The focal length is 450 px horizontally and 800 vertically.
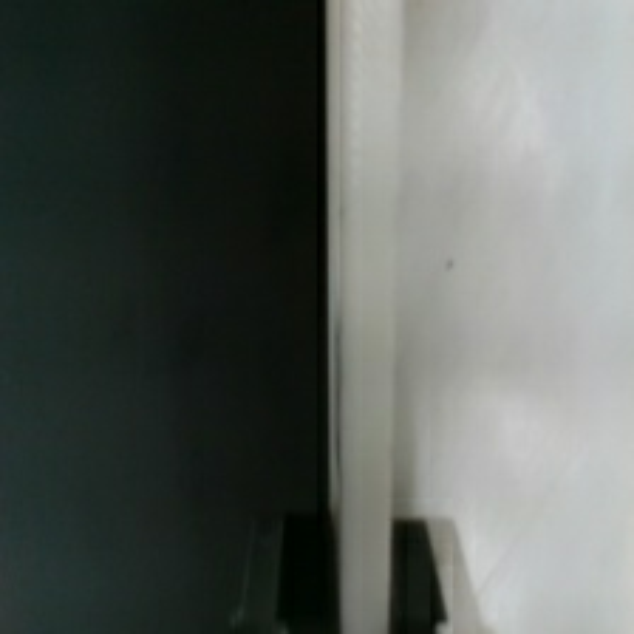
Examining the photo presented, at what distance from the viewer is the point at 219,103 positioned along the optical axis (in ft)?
0.417

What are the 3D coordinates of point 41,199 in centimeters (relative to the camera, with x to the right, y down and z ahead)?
(-8.2, -1.8, 13.1)

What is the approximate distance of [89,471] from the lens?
135 millimetres

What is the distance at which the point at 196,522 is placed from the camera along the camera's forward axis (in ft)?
0.446

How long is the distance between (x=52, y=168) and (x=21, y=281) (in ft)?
0.070

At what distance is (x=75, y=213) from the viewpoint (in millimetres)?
131

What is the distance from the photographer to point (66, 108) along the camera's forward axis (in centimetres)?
12.9

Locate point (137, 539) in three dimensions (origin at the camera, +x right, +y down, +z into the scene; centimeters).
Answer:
(-5.6, 3.9, 13.6)

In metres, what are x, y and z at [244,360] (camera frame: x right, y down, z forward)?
(-0.023, 0.008, 0.132)

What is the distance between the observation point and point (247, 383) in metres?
0.132

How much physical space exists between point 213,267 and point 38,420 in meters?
0.060

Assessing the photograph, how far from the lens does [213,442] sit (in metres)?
0.134

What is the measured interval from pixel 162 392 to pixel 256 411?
2.8 centimetres

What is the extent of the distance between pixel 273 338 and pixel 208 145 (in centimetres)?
3.6

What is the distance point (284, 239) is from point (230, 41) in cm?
3.4

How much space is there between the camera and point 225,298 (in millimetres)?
131

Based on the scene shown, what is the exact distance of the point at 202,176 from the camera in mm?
129

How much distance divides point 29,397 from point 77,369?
0.016 m
